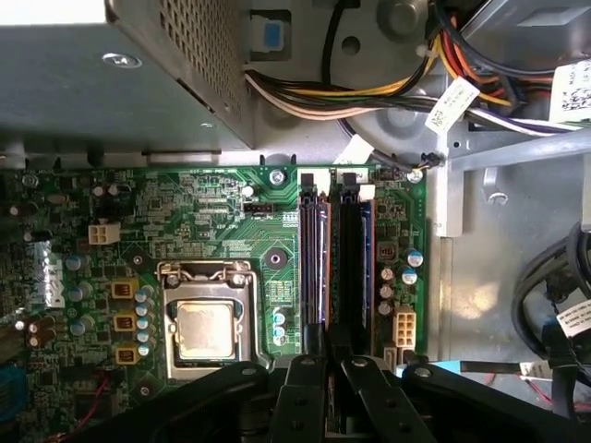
**Question:** Between the spot at <498, 353> and the processor socket at <204, 327>, how far is it? In cm, please.
**Answer:** 17.3 cm

**Question:** Between the grey power supply at <121, 75> and the spot at <148, 101>, how far is it? In cm, please.
**Answer:** 2.2 cm

**Question:** Between the spot at <150, 308> and the spot at <201, 269>, how far is it? In cm, please.
**Answer:** 3.6 cm

**Question:** Between the spot at <75, 171> and the spot at <325, 417>, how far is it? In cm, please.
**Answer:** 18.3 cm

**Question:** Out of the processor socket at <204, 327> and the spot at <325, 417>, which is closer in?
**Answer:** the spot at <325, 417>

**Question:** How far into the scene is the spot at <148, 101>, counting from the camera? In cm, please.
**Answer:** 9.3 cm

**Question:** is the camera less than 10 cm away from the grey power supply at <121, 75>
**Answer:** yep

